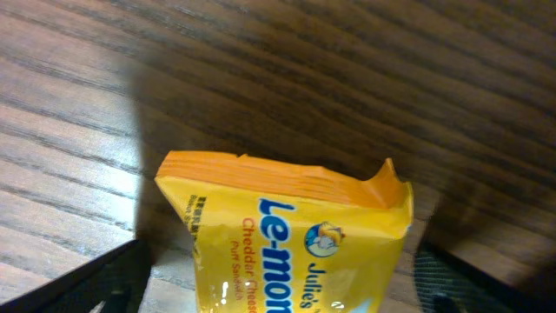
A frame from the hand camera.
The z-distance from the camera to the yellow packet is 7 centimeters.
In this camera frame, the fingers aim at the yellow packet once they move up.
